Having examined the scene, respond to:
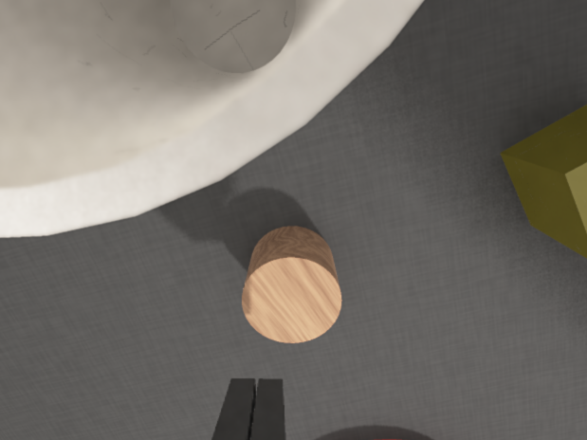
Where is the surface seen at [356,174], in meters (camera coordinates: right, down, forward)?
(0.024, -0.017, 0.136)

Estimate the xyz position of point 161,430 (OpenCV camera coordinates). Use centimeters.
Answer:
(-6.7, 10.7, 18.4)

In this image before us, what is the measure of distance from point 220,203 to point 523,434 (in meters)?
0.193

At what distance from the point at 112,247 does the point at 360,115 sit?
11.2 centimetres

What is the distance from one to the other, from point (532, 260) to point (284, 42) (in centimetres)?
13.1

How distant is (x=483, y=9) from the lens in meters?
0.117

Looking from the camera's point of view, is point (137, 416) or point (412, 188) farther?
point (137, 416)

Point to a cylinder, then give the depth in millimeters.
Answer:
(291, 286), 121 millimeters

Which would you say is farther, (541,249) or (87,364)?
(87,364)

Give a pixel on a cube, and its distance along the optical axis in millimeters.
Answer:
(560, 179), 104 millimeters

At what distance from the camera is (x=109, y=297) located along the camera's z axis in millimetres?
156

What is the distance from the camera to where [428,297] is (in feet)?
0.509

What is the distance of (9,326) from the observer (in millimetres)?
161

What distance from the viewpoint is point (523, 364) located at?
0.551 feet

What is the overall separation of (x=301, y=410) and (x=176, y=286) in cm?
8.9

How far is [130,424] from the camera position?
0.182m

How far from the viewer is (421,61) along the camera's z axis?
122 mm

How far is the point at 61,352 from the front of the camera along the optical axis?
0.166 m

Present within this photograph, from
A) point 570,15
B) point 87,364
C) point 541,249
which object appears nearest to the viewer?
point 570,15
